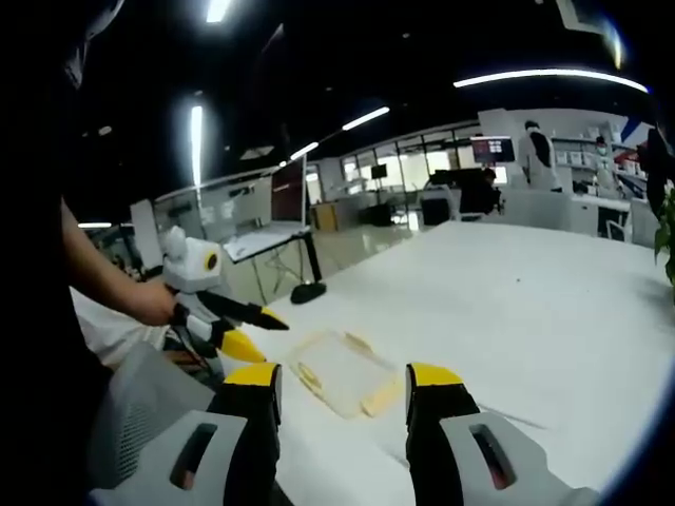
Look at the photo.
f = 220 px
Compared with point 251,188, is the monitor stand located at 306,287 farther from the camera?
No.
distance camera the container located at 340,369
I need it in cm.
About 31.5 cm.
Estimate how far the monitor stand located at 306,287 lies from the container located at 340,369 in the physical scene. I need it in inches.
About 11.7 in.
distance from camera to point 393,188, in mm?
About 5299 mm.
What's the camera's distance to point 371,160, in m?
About 5.464 m.
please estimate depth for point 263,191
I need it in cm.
About 532.2 cm.
